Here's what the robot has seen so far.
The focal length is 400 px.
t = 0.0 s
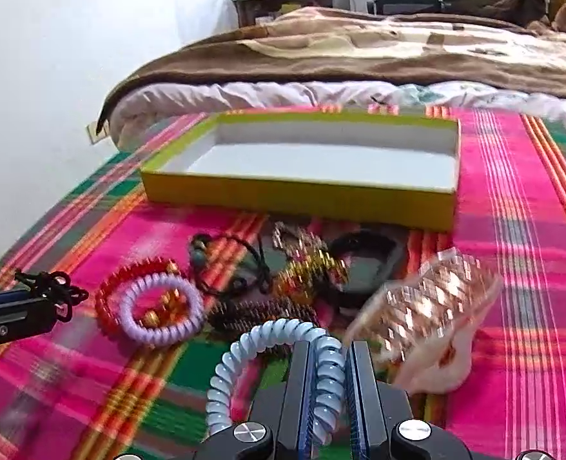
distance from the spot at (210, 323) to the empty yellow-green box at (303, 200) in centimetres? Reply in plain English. 12.7 centimetres or so.
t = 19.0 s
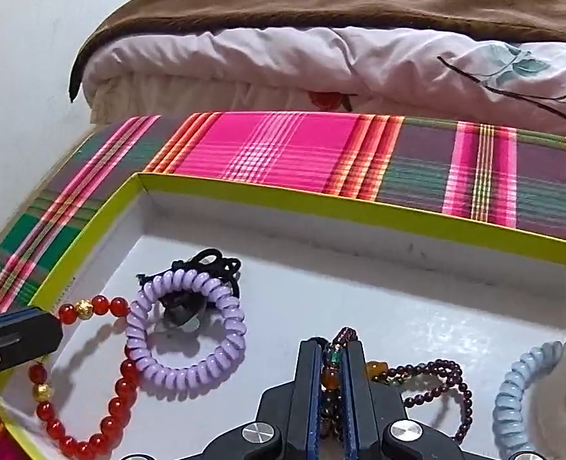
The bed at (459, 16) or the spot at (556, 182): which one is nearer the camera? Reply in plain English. It's the spot at (556, 182).
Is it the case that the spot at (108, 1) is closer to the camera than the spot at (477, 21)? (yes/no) no
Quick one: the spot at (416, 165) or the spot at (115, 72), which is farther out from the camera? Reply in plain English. The spot at (115, 72) is the farther one.
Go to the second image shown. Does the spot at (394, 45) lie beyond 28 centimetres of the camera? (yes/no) yes
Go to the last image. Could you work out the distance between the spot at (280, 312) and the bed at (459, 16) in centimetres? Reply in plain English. It's about 55.9 centimetres.
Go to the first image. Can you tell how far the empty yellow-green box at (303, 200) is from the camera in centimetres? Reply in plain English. 30.6 centimetres or so.
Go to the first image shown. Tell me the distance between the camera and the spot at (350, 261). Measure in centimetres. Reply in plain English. I'd estimate 25.9 centimetres.
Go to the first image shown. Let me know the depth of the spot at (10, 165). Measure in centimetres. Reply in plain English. I'd estimate 123.0 centimetres.
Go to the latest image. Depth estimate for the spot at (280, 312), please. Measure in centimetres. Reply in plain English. Roughly 17.3 centimetres.
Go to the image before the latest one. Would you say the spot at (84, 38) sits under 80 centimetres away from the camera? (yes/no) no
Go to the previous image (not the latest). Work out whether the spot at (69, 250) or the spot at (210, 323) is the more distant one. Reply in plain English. My answer is the spot at (69, 250).
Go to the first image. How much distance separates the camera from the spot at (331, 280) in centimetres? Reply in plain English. Roughly 22.5 centimetres from the viewpoint.
